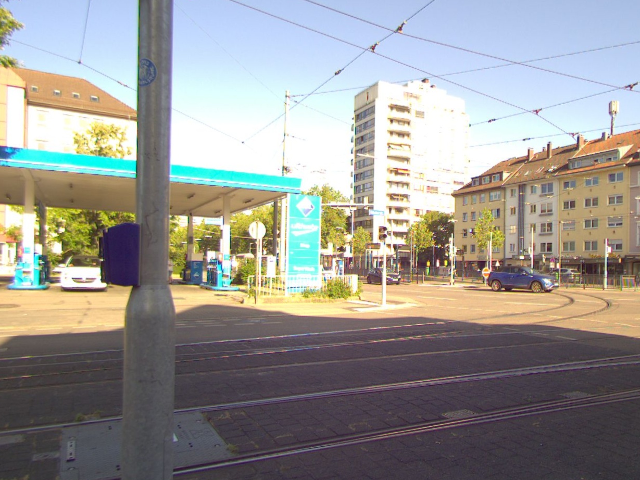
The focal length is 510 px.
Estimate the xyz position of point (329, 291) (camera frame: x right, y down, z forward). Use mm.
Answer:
(385, 1881, 19428)

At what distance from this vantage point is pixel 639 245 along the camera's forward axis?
58.2 meters

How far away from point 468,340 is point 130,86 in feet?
26.6

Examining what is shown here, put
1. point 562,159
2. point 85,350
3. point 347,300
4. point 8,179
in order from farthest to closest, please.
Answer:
point 562,159 > point 8,179 > point 347,300 > point 85,350

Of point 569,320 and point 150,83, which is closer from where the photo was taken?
point 150,83

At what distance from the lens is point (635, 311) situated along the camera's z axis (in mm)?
14153

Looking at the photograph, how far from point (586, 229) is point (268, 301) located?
60196mm

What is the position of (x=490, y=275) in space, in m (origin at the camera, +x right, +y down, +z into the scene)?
(10.69, 2.14, 31.12)

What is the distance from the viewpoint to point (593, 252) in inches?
2457

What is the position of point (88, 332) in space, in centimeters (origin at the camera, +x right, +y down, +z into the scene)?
(-448, 176, 1047)

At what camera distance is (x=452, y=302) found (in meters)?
18.7

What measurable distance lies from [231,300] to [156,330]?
7213 mm

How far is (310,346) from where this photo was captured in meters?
8.07

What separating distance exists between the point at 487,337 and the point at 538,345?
1200mm

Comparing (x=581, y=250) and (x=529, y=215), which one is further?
(x=529, y=215)

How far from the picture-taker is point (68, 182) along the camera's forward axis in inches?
993

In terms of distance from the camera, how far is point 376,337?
9.31 meters

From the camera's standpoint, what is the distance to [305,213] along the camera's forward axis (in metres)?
20.2

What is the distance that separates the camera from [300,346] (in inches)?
317

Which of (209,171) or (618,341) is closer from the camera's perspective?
(618,341)

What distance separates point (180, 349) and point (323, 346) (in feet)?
7.17

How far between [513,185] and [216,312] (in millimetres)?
71273

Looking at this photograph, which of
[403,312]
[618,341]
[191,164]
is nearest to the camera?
[618,341]
